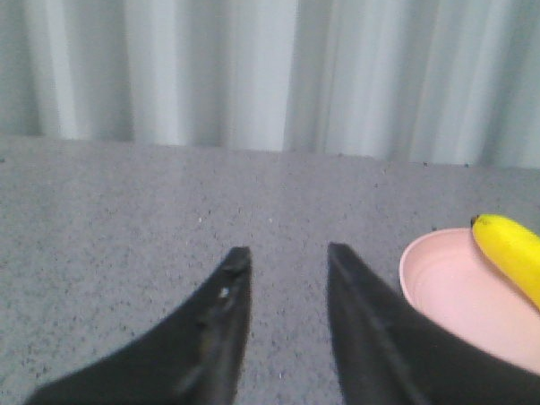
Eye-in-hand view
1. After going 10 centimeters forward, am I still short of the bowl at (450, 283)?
Yes
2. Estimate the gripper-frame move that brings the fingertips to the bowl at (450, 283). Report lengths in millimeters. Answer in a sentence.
The gripper should go 148 millimeters to the right, 158 millimeters down and 234 millimeters forward.
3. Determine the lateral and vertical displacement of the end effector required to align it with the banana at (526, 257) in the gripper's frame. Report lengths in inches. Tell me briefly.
Shift 7.9 inches to the right and 4.8 inches down.
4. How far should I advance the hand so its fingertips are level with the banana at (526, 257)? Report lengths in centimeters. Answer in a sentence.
The forward offset of the banana at (526, 257) from the gripper's fingertips along the approach axis is 21.8 centimeters.
